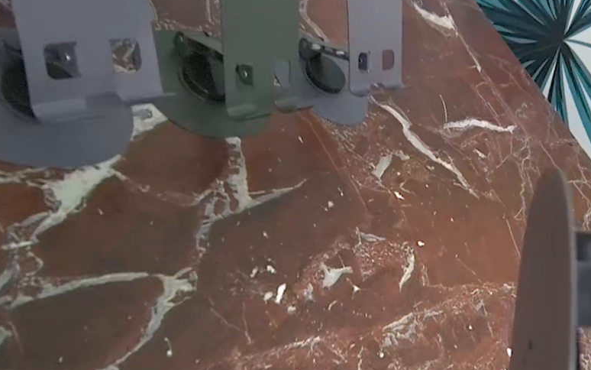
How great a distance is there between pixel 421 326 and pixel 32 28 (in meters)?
0.248

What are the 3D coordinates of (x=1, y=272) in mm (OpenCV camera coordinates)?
(-118, 36, 250)

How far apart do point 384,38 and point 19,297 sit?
0.879 feet

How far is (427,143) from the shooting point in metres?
0.445

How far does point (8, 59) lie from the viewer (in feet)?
0.995

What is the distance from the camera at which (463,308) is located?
35.2cm

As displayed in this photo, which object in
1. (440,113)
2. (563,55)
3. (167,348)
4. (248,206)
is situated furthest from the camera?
(563,55)

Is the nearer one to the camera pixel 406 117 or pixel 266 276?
pixel 266 276

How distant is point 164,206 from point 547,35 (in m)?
0.588

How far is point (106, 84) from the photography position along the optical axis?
0.271m

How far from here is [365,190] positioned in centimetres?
37.6

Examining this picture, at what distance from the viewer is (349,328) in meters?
0.303

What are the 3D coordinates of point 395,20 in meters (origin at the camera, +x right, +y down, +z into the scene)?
(0.077, -0.114, 0.387)

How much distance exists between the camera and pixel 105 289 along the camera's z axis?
0.262 metres

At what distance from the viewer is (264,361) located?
271 millimetres

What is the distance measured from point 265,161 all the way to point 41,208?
0.411ft

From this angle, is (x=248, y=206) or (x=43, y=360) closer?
(x=43, y=360)

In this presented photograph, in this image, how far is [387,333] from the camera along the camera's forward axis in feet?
1.023

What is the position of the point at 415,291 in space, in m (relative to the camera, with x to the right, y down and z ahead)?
(0.084, 0.069, 0.341)

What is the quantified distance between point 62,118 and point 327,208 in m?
0.157

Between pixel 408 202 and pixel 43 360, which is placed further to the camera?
pixel 408 202

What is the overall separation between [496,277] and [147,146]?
0.264 m

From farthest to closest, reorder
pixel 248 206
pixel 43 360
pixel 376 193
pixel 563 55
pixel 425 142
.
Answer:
pixel 563 55 → pixel 425 142 → pixel 376 193 → pixel 248 206 → pixel 43 360
